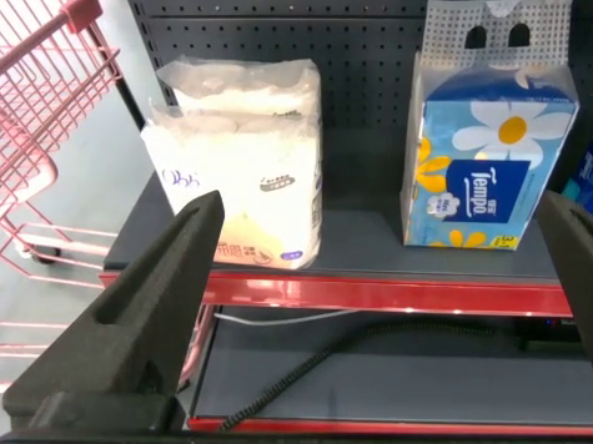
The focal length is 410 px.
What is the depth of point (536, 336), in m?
0.827
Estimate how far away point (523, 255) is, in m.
0.489
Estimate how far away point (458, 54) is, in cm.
36.9
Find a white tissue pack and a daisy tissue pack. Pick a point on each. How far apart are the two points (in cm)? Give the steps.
White tissue pack: at (241, 151), depth ≈ 38.3 cm
Daisy tissue pack: at (493, 102), depth ≈ 35.2 cm
Offset in the image plane ≈ 22.6 cm
Depth offset = 38.3 - 35.2 = 3.1 cm
Total distance = sqrt(offset in the image plane^2 + depth offset^2) = sqrt(22.6^2 + 3.1^2) = 22.8 cm
